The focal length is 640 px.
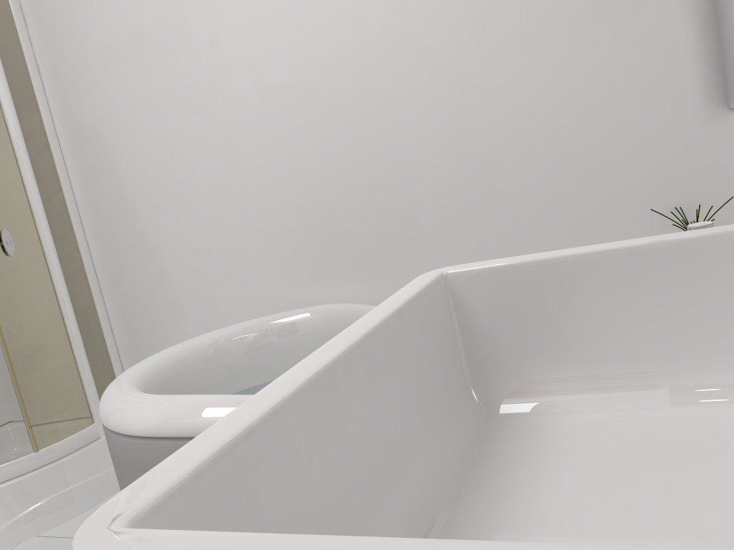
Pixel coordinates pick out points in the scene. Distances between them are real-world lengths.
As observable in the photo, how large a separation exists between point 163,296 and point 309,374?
7.80 ft

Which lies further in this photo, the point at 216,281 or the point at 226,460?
the point at 216,281

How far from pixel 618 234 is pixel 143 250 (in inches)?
74.7

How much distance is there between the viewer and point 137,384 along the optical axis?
5.93ft

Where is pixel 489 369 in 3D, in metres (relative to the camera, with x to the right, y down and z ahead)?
(0.16, 0.13, 0.85)

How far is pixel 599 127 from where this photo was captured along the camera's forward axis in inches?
76.5

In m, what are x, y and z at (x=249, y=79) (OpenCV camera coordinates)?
(-0.43, -0.72, 2.36)

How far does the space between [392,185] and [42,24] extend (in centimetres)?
168

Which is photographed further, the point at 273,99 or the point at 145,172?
the point at 145,172

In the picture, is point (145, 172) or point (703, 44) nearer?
point (703, 44)

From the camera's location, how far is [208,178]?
8.26 ft

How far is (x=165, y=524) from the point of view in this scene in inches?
13.4

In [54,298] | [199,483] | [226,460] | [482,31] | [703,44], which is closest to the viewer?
[199,483]

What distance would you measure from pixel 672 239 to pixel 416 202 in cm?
151

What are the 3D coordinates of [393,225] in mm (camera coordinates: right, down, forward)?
(96, -178, 2266)

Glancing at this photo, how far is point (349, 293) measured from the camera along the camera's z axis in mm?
2394

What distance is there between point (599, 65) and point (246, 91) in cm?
124

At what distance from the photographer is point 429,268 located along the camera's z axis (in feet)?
7.39

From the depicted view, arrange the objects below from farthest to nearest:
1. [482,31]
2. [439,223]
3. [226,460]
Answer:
[439,223] > [482,31] > [226,460]

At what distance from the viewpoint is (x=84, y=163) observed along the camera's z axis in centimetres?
274

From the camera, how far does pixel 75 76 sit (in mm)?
2657

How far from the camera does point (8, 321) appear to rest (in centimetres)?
244

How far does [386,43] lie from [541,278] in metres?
1.55
